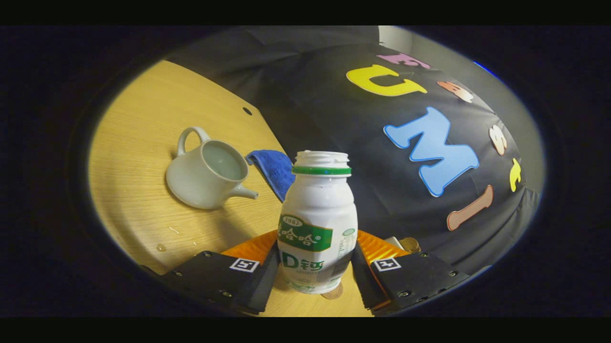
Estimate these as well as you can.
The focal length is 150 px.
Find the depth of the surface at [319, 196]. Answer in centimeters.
around 8.7 centimetres
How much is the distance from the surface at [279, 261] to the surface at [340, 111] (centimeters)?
around 56.5 centimetres
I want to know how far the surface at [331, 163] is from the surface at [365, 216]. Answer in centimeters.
around 46.2 centimetres
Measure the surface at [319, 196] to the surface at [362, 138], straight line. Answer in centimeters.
around 46.6 centimetres
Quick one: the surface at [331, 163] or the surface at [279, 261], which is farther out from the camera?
the surface at [279, 261]
